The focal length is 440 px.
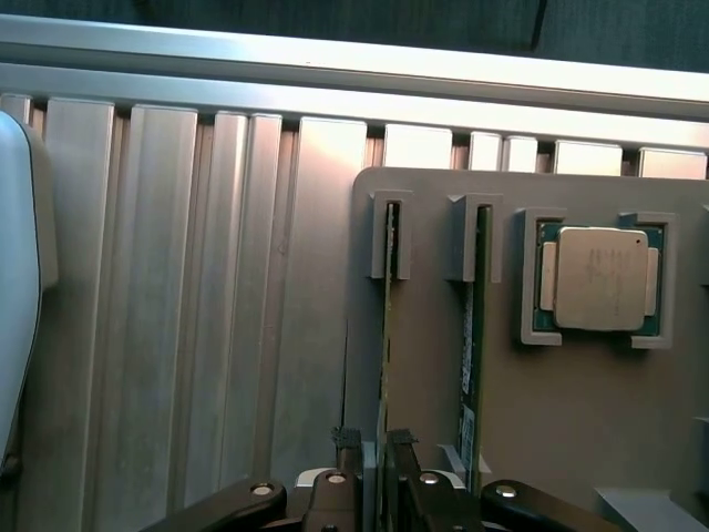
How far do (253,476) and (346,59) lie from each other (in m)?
0.201

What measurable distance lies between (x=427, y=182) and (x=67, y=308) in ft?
0.588

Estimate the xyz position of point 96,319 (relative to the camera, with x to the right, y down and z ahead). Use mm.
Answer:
(-122, 23, 206)

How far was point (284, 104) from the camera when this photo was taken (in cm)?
20.5

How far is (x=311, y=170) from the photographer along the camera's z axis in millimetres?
204

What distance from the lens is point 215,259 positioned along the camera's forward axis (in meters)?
0.206

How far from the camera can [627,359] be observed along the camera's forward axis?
0.639ft

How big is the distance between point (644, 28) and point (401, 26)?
594 mm

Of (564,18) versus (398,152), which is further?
(564,18)

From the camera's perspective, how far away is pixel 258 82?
20.7 cm

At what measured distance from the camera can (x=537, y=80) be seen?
203 mm

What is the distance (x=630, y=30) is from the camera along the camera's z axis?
1053 millimetres

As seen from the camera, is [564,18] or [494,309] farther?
[564,18]

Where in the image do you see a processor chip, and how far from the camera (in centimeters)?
(598, 278), 18.1 centimeters

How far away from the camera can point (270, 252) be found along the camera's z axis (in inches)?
8.10

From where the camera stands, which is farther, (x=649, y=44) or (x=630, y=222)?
(x=649, y=44)

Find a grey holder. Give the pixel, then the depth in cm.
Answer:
(427,367), 19.5 cm

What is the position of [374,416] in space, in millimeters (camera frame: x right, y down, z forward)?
(10, 66, 197)

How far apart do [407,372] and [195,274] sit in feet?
0.357

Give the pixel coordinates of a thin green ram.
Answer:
[387, 321]
